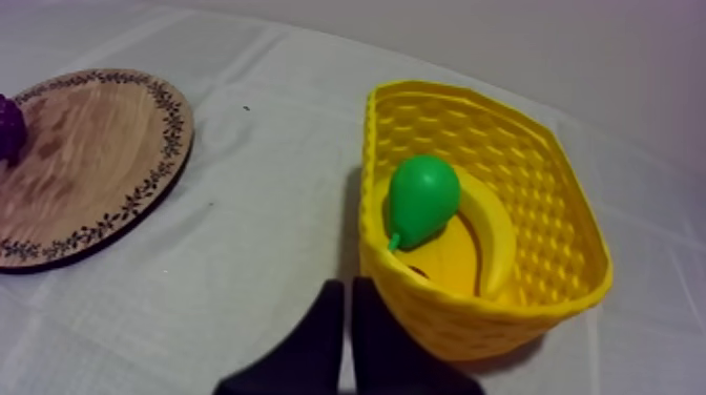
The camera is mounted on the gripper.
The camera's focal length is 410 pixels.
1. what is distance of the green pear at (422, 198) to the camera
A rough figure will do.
Around 32cm
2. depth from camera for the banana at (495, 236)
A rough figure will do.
Around 34cm
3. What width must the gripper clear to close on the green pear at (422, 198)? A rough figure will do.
Around 6cm
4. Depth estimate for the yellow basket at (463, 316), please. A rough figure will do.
Around 20cm
